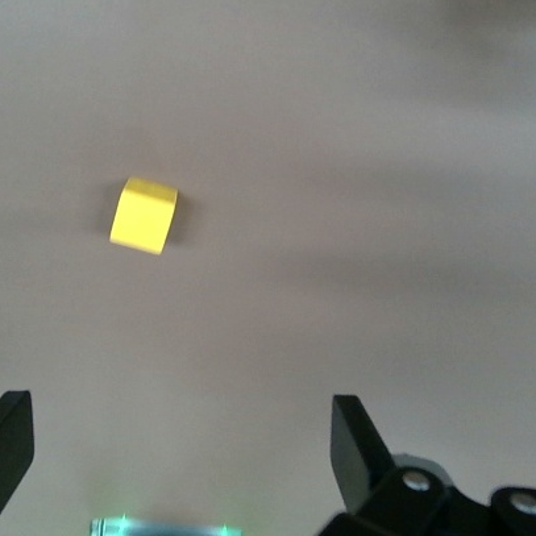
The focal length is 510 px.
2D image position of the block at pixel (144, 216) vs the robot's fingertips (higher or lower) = Higher.
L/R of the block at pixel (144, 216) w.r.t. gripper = Left.
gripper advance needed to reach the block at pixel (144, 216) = 0.30m.
